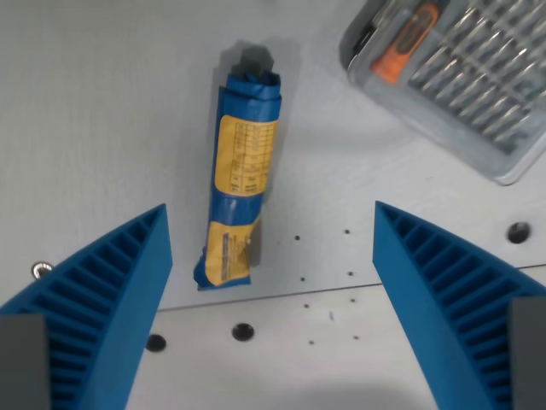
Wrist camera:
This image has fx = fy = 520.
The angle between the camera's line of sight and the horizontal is 65 degrees.
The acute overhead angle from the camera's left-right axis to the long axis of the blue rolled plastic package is 81 degrees.
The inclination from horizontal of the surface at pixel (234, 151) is 15 degrees.
